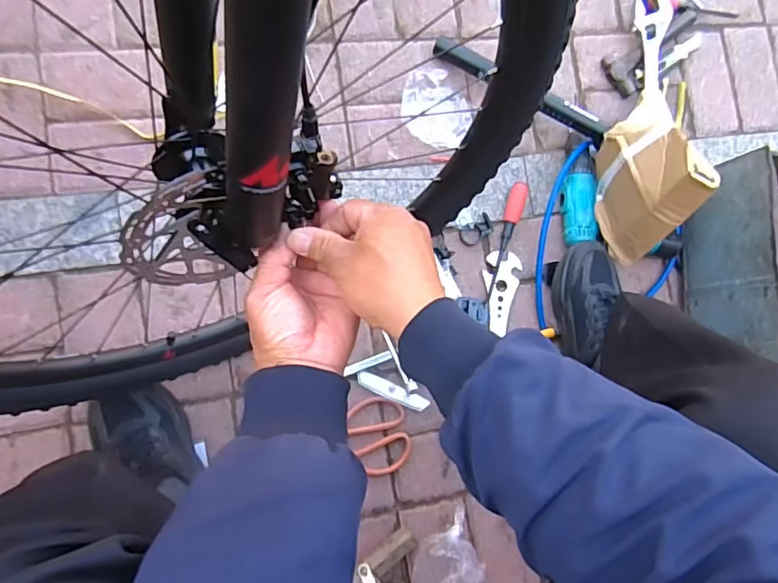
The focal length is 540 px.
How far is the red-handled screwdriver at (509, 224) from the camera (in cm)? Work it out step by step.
Opposite edges: (521, 181), (488, 300)
Actual size across the view ≈ 19.4 cm
Size in pixels = sqrt((521 - 488)^2 + (300 - 181)^2) = 123 px
Depth = focal length * actual size / size in pixels = 540 * 19.4 / 123 = 85.2 cm
